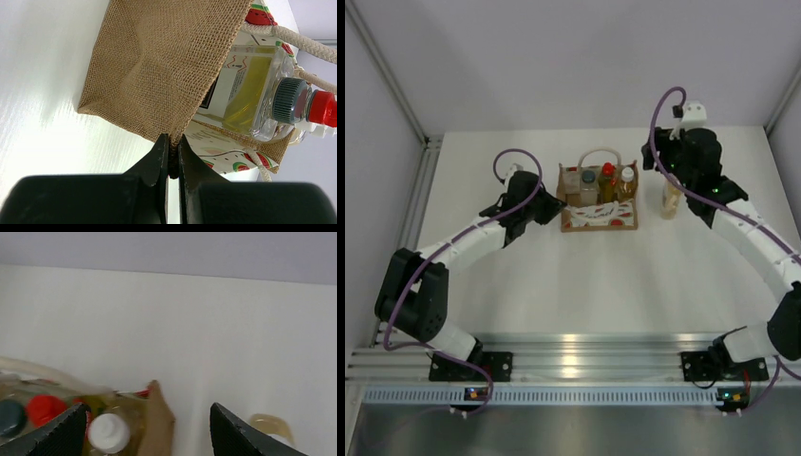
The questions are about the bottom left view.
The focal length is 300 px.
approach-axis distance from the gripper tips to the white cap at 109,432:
3.5 cm
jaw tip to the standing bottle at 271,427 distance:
14.9 cm
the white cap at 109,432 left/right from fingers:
Left 3.3 cm
